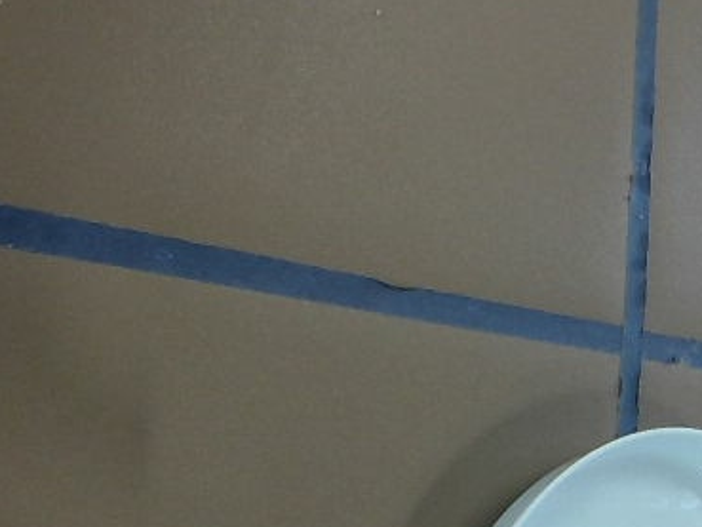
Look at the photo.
(1) How far back from the lens is the surface at [596, 487] in centimetres? Format: JSON
Solution: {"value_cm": 27.9}
(2) What's the z-distance of the surface at [583, 463] from the camera in centimetres? Format: JSON
Solution: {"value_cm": 25.9}
(3) For this image, determine the depth of the surface at [613, 398]. Give it in centimetres. Format: JSON
Solution: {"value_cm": 29.7}
(4) Let me check the distance from the surface at [48, 446] to the surface at [613, 398]. Give it in centimetres. Format: JSON
Solution: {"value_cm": 18.4}
(5) distance camera the surface at [48, 446]
Give it in centimetres. Format: JSON
Solution: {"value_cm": 20.3}
